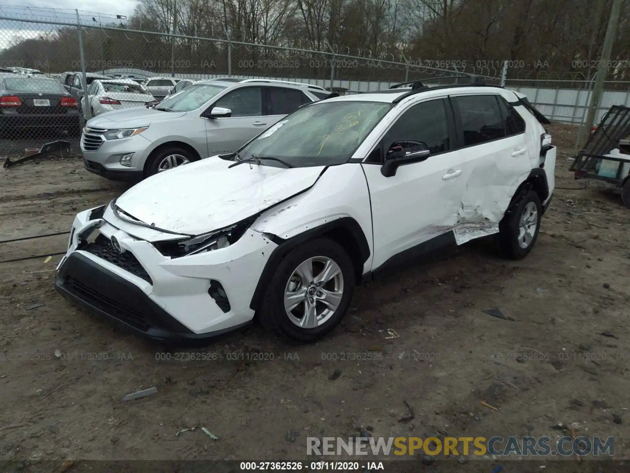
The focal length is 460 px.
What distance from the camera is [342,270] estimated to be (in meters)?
3.36

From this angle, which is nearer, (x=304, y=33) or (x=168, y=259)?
(x=168, y=259)

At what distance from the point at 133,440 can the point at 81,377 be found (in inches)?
29.9

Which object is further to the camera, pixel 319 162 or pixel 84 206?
pixel 84 206

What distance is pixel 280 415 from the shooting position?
8.89 feet

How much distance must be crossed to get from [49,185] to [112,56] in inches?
244

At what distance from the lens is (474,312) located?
402 centimetres

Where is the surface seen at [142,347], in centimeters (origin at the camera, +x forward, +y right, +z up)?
(330, -124, -80)

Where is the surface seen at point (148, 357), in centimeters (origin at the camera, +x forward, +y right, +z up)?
(320, -117, -84)

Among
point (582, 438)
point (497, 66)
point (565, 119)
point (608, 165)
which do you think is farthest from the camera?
point (497, 66)

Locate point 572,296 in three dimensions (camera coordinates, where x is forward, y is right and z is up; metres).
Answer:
(4.40, 2.48, -0.57)

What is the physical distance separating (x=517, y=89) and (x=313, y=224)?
78.8 feet

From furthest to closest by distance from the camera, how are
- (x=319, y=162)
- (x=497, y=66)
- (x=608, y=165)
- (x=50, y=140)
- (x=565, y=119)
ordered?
(x=497, y=66)
(x=565, y=119)
(x=50, y=140)
(x=608, y=165)
(x=319, y=162)

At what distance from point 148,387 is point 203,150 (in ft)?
16.5

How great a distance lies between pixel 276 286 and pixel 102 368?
1303 millimetres

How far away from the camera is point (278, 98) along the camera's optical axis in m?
8.09

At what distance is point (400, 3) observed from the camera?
35188 millimetres

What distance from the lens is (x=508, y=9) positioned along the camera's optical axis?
32875 mm

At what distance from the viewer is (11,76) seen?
10.5 meters

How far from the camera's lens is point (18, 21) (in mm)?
8922

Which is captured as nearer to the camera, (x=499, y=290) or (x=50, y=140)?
(x=499, y=290)

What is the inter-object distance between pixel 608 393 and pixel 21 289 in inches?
185

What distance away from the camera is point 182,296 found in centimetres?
276
